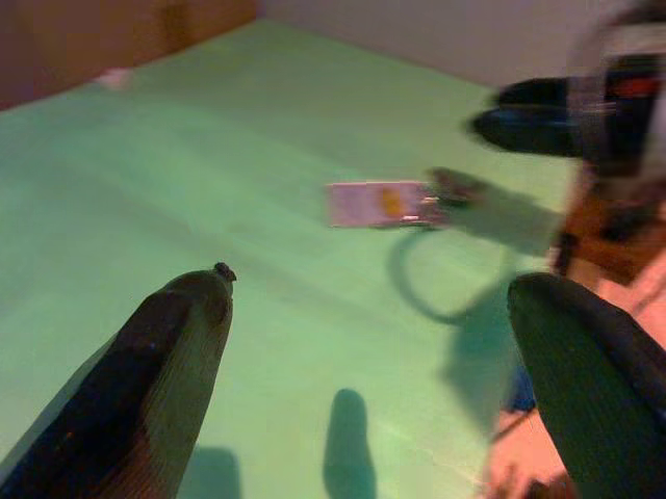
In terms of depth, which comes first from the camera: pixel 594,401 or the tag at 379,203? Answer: pixel 594,401
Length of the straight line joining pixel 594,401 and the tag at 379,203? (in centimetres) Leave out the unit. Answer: 28.3
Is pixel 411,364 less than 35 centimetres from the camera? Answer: Yep
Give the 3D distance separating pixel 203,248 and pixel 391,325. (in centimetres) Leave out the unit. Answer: 13.8
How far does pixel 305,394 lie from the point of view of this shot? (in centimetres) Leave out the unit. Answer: 22.1
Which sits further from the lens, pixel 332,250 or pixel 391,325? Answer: pixel 332,250
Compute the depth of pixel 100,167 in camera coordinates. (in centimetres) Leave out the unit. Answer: 34.0
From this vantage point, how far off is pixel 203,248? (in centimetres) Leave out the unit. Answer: 28.8
